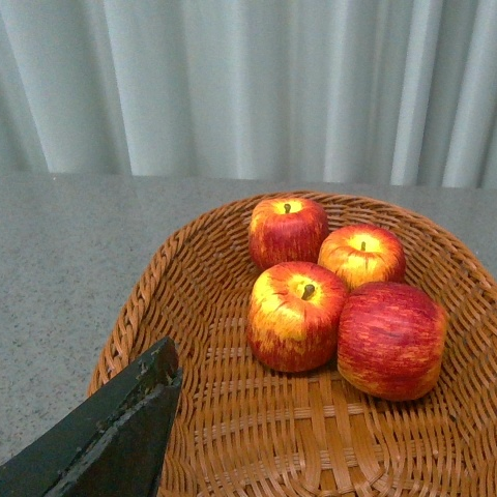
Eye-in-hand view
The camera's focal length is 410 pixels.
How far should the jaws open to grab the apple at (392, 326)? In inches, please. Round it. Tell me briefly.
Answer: About 2 inches across.
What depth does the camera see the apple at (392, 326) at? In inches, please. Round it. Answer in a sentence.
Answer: The camera is 9 inches from the apple at (392, 326).
